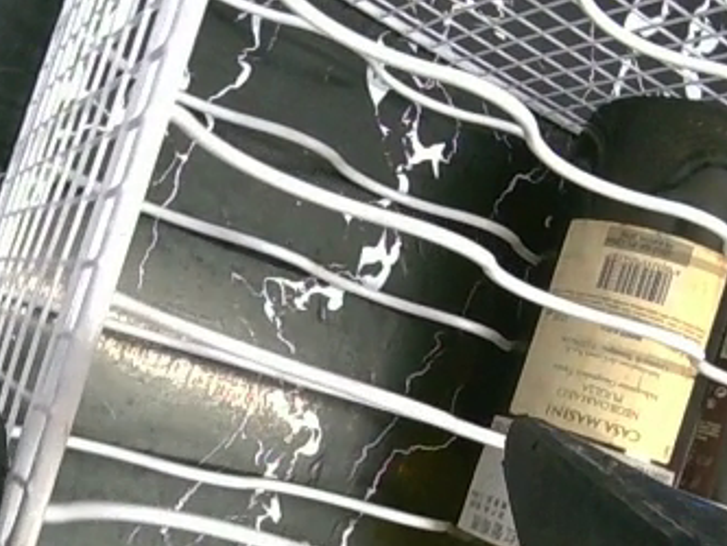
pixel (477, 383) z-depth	37.3cm.
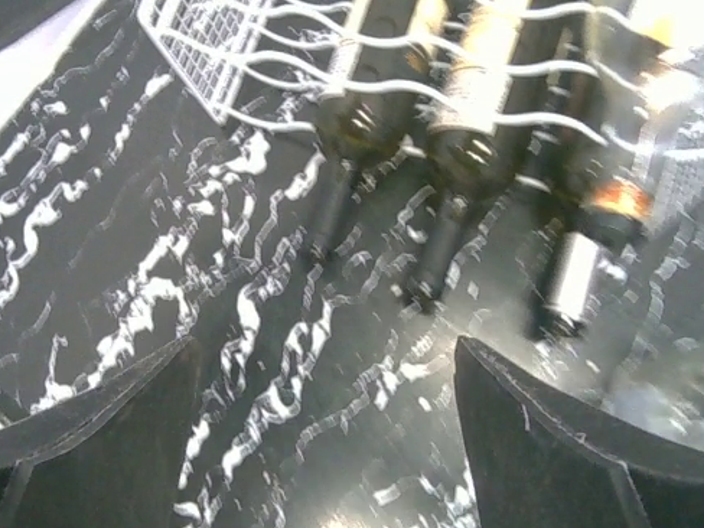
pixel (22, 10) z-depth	22.5cm.
